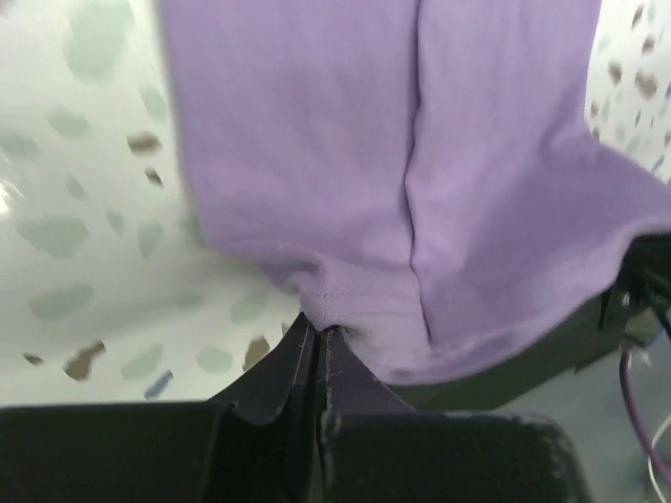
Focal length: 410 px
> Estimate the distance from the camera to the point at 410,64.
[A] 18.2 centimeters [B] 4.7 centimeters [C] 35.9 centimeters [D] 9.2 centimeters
A
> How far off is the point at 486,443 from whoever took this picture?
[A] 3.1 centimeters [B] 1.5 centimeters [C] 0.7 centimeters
A
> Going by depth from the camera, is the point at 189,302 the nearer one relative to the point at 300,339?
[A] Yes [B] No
B
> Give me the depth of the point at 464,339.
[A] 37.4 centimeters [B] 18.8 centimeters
B
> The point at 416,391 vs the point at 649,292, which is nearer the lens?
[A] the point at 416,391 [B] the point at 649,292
A
